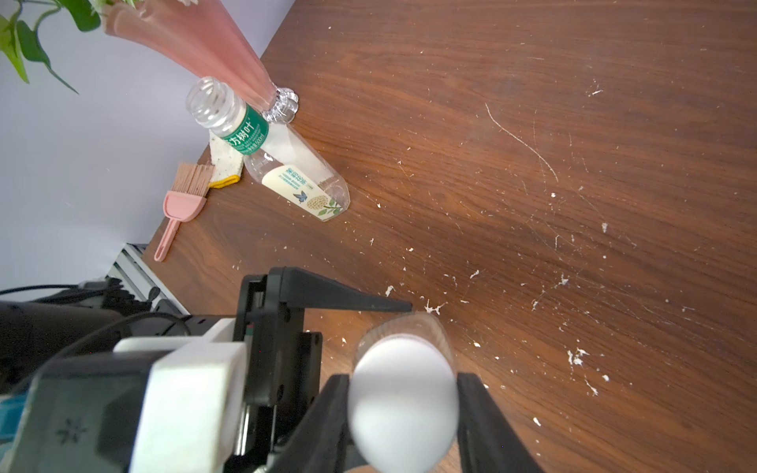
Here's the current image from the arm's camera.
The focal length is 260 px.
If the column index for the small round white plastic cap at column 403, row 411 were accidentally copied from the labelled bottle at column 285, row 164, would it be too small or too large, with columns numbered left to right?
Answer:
too small
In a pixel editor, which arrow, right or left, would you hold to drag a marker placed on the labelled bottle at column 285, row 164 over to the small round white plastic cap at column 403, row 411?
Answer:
right
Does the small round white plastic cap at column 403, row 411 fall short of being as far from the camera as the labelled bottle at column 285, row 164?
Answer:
yes
